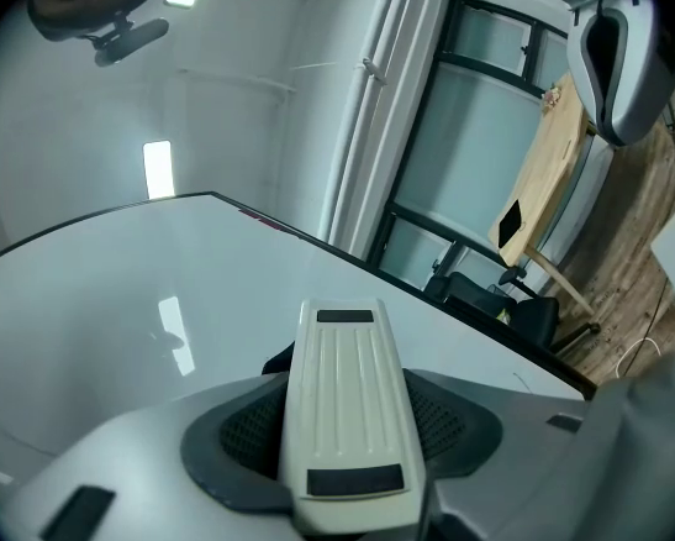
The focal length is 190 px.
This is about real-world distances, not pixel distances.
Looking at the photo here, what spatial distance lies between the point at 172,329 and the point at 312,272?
0.483ft

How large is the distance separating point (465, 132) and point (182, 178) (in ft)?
9.02

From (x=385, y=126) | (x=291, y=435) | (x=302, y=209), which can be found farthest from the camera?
(x=302, y=209)

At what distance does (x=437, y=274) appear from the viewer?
2.01 metres

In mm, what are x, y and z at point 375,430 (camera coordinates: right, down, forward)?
(15, 63, 58)

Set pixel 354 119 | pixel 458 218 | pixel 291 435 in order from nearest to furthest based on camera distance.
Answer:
pixel 291 435
pixel 354 119
pixel 458 218

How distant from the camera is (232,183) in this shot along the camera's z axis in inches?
71.83

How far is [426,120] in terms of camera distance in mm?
1532

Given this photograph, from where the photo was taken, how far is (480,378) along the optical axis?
13.1 cm

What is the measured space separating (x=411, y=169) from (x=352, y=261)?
2030 millimetres

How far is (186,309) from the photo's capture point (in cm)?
12.0

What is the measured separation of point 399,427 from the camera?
2.29 inches

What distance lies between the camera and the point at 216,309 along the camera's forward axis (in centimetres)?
13.0

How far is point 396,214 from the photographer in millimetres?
2043

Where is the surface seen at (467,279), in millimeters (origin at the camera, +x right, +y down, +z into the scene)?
(967, 56, 1221)

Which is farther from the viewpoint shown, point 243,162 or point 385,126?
point 243,162

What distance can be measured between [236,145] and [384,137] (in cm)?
149.6

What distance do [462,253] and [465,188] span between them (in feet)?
2.29

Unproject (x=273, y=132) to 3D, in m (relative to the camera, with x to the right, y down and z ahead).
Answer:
(-0.741, -1.612, 1.861)

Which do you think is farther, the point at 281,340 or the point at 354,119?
the point at 354,119

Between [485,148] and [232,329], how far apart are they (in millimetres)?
2304

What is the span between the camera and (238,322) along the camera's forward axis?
12.6 centimetres
